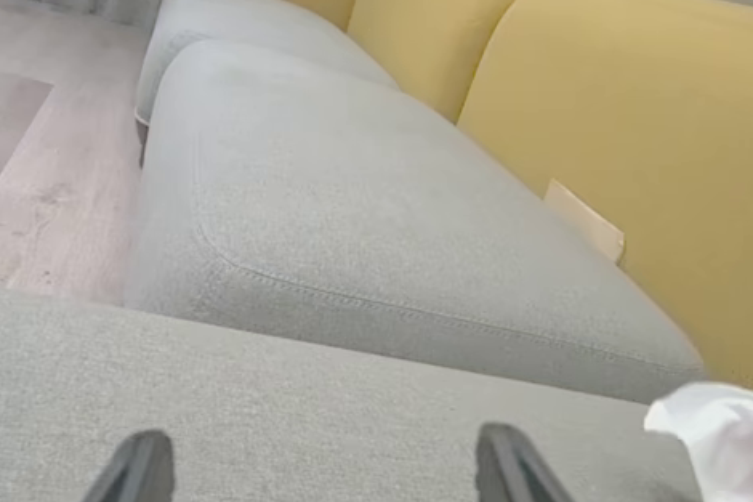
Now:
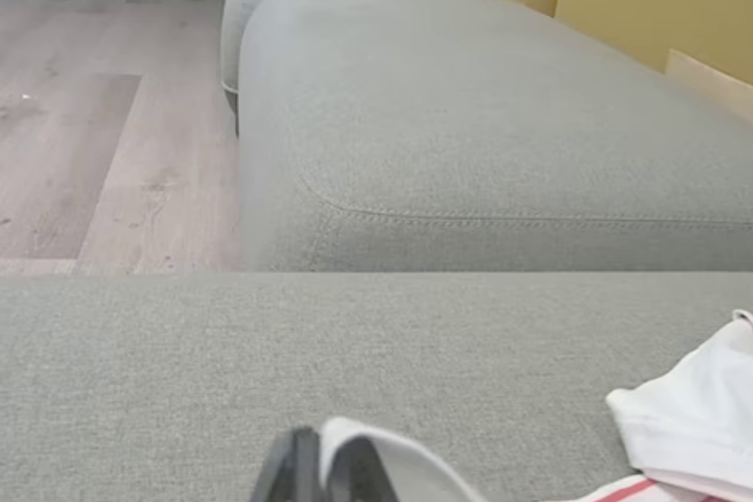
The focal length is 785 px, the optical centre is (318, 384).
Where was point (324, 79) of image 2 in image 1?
[237, 137]
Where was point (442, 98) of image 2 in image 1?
[344, 180]
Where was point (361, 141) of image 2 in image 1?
[262, 205]
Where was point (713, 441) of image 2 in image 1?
out of view
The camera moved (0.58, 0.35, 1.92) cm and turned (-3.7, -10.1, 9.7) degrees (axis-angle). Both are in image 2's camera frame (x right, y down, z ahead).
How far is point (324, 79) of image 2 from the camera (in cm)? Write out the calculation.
Match in image 1: (237, 137)
Lens distortion: small
With the camera's turn undone = (237, 137) rotated by (3.7, 10.1, -9.7) degrees = (329, 88)
Disparity in y = 88 − 79 = 9 px, too small to triangulate
Depth ≈ 87.9 cm
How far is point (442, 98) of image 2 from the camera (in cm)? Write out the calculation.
Match in image 1: (344, 180)
Lens distortion: small
With the camera's turn undone = (344, 180) rotated by (3.7, 10.1, -9.7) degrees = (445, 107)
Disparity in y = 107 − 98 = 9 px, too small to triangulate
Depth ≈ 77.6 cm
